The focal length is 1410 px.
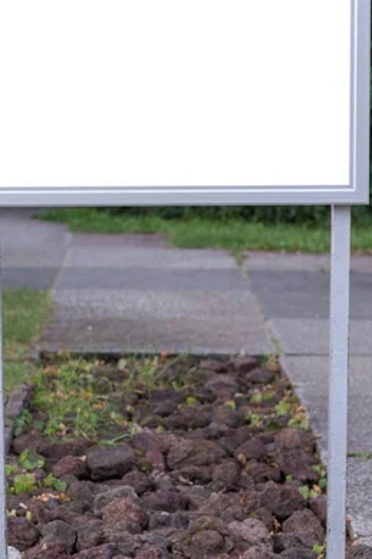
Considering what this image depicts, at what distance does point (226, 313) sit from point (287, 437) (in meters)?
3.08

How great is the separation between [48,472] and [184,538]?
104 centimetres

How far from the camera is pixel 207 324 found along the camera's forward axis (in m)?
8.47

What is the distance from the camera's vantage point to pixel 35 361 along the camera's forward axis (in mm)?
7248

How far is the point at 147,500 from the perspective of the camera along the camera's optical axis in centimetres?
502

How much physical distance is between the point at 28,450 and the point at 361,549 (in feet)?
5.75

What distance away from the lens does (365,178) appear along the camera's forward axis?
3.62 metres

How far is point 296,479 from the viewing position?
5357 mm

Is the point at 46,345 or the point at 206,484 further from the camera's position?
the point at 46,345

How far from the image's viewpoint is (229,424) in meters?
6.22

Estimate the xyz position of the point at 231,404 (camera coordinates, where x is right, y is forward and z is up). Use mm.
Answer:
(212, 6520, -576)

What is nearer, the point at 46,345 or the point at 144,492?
the point at 144,492

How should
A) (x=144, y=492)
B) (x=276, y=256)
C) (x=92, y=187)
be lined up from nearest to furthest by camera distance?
(x=92, y=187), (x=144, y=492), (x=276, y=256)

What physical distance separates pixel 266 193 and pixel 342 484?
0.80 meters

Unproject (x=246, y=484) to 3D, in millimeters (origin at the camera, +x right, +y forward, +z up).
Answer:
(226, 5296, -768)

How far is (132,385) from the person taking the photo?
682 cm

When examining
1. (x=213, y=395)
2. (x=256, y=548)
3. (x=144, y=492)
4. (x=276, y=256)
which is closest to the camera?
(x=256, y=548)

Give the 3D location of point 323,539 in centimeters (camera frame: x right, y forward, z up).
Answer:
(46, 469, -86)

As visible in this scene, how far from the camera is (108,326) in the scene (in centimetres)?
829

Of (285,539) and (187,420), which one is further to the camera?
(187,420)

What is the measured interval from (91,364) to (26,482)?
203cm

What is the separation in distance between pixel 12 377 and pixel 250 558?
2710mm

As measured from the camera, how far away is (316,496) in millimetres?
5112
